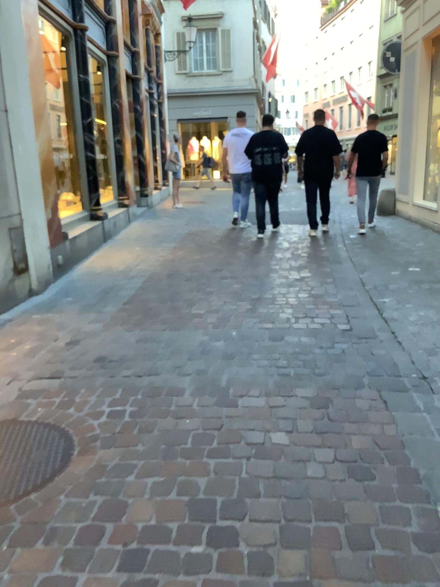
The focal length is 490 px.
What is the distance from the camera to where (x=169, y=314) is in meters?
3.96

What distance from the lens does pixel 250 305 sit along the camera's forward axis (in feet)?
13.5

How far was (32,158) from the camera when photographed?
444 cm

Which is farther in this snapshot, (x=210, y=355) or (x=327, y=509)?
(x=210, y=355)

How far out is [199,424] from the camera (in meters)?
2.31

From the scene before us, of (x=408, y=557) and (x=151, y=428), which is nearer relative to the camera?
(x=408, y=557)

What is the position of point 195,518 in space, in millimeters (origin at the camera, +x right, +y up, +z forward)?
(-84, -798, 1701)

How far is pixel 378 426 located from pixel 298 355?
2.90 ft

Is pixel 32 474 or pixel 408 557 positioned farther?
pixel 32 474

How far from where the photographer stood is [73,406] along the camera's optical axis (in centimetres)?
258

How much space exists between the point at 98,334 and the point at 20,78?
2.42 meters

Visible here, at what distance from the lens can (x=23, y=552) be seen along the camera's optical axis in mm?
1602

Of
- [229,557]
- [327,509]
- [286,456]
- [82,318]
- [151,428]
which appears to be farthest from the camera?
[82,318]

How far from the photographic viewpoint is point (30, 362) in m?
3.18

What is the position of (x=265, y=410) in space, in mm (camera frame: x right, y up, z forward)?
(230, -605, 2416)

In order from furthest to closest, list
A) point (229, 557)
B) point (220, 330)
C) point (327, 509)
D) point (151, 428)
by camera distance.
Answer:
point (220, 330), point (151, 428), point (327, 509), point (229, 557)

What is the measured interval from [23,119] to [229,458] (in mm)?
3614

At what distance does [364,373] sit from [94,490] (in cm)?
161

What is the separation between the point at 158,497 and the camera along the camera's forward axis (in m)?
1.81

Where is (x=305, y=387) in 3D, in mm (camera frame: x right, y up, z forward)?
(461, -539, 2645)

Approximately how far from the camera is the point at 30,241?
451 centimetres

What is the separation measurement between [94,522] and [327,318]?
2.42m

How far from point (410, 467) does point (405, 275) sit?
122 inches
